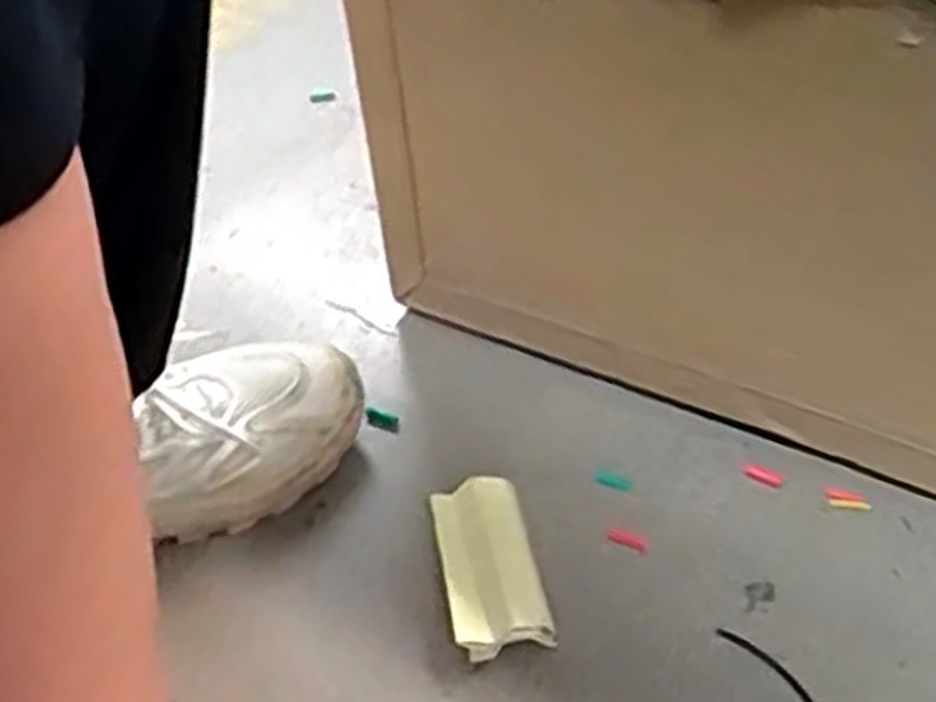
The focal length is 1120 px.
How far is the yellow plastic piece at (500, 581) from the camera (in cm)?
56.2
